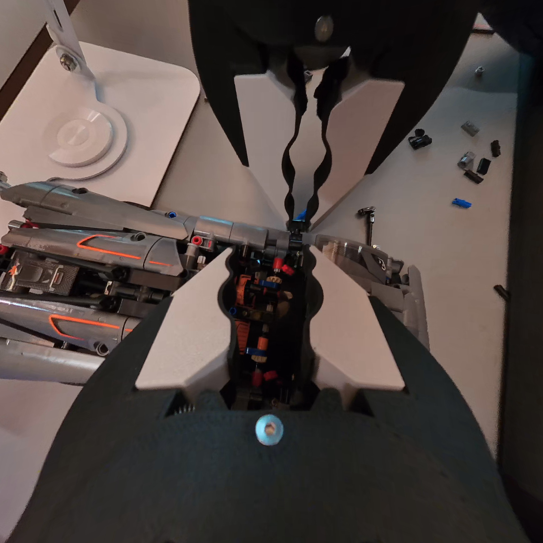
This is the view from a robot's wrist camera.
Out of the blue pin at pixel (x=461, y=202) and the grey Lego car model at pixel (x=103, y=249), the one further from the camera is the blue pin.
The dark wall at pixel (x=526, y=264) sits 19.5 centimetres from the camera.
Measured in 3D, the distance from the surface at (x=47, y=25) to the black axle at pixel (x=369, y=223) is 32.2 centimetres.
The black axle at pixel (x=369, y=223) lies at roughly 20.7 centimetres from the camera.
Looking through the camera, the surface at (x=385, y=71) is about 8.1 centimetres away.
From the camera's viewpoint, the farther of the surface at (x=529, y=217) and the surface at (x=187, y=410) is the surface at (x=529, y=217).
The blue pin at pixel (x=461, y=202) and the grey Lego car model at pixel (x=103, y=249) are 28.8 centimetres apart.
